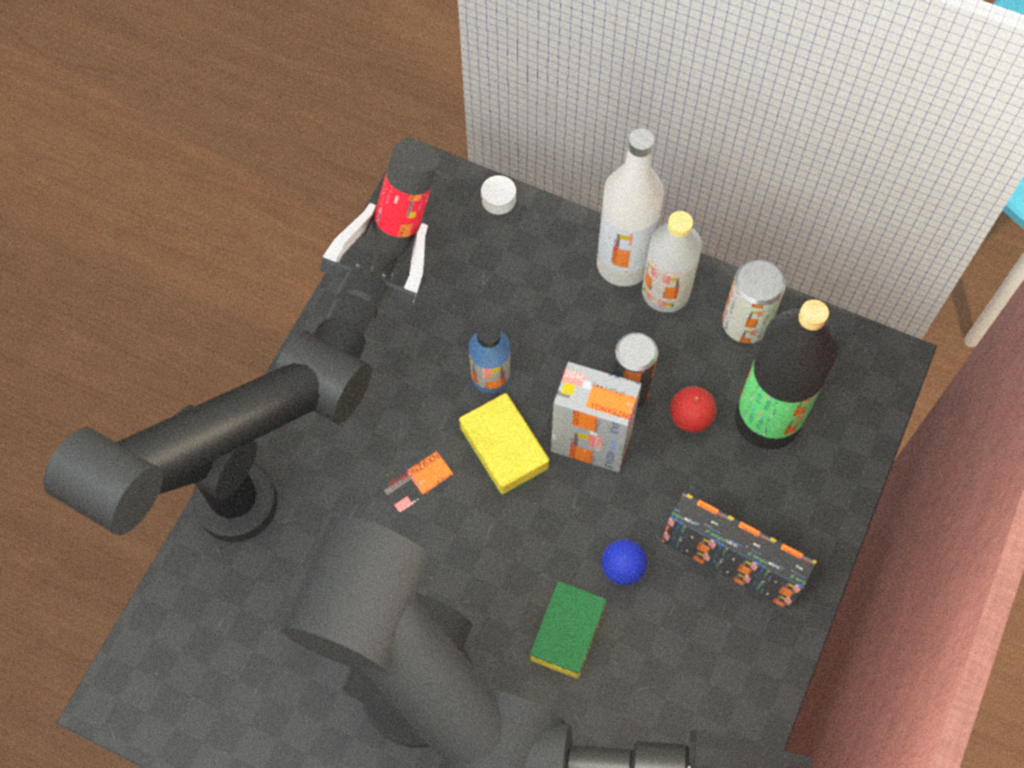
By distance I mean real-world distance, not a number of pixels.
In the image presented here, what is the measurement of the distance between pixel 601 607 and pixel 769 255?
2.612 ft

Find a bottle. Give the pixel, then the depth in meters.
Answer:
[402,202], 1.690 meters

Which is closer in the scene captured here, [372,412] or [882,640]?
[882,640]

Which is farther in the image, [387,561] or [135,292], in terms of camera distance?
[135,292]

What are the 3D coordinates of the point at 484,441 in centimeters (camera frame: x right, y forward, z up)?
(-3.6, 172.2, -7.4)

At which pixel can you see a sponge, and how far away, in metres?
[504, 444], 1.720 metres

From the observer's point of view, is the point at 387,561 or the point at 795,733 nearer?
the point at 387,561

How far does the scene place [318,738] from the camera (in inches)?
63.26

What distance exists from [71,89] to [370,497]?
1788 mm

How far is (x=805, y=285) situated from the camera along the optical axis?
2216mm

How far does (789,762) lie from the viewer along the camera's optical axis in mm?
1278

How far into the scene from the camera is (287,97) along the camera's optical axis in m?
3.07

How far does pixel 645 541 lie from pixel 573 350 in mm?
285

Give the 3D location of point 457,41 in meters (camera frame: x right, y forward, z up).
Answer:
(-0.128, 3.127, 0.804)

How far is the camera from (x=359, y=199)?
295.2 centimetres

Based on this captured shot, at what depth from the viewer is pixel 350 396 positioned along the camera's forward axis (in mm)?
1541

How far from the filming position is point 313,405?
1517 mm

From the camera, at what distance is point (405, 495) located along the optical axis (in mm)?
1732

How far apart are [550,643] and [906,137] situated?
32.49 inches
